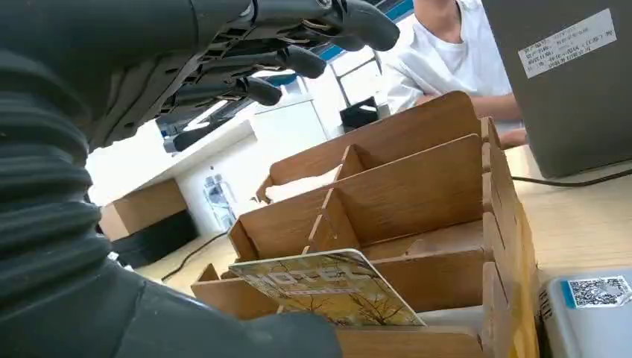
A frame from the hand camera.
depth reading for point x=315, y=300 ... 4.9 inches
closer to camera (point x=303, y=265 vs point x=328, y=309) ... point x=303, y=265
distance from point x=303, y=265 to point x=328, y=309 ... 1.4 inches
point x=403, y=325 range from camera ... 4.8 inches
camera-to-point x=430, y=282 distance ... 5.7 inches
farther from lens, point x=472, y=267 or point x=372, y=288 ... point x=472, y=267
